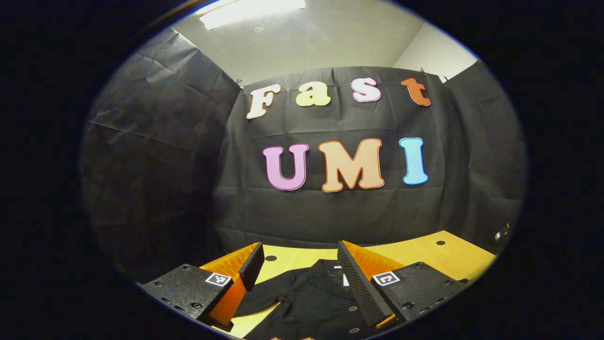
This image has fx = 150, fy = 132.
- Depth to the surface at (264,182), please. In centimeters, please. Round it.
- 88 cm
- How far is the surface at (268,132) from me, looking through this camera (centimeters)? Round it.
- 91 cm
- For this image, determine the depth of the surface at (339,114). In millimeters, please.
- 773 mm
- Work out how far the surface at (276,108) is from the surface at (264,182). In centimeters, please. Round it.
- 56 cm
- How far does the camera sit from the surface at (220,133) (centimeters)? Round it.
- 91 cm
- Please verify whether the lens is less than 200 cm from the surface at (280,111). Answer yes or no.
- Yes
